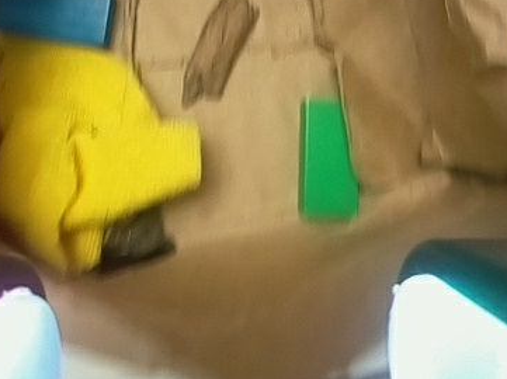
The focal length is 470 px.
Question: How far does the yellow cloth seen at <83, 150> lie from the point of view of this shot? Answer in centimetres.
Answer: About 22.1 cm.

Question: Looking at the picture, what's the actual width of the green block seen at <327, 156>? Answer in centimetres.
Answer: About 2.6 cm.

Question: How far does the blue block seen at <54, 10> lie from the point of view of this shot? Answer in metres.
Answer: About 0.243 m.

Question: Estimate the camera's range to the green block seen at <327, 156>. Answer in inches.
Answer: About 9.6 in.

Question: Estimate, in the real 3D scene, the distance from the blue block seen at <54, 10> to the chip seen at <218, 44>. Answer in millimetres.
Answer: About 89 mm.

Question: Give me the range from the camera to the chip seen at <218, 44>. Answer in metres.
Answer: About 0.250 m.

